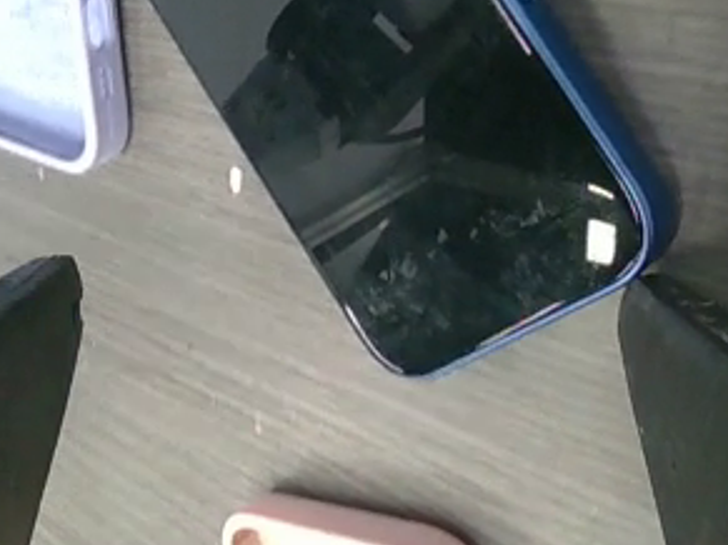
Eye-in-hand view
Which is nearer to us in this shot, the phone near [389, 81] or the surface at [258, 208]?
The phone near [389, 81].

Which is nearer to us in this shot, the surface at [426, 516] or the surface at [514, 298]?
The surface at [514, 298].

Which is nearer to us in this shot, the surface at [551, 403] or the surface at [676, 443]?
The surface at [676, 443].

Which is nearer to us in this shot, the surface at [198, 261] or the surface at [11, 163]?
The surface at [198, 261].

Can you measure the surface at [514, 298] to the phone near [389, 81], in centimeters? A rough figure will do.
Roughly 4 cm.

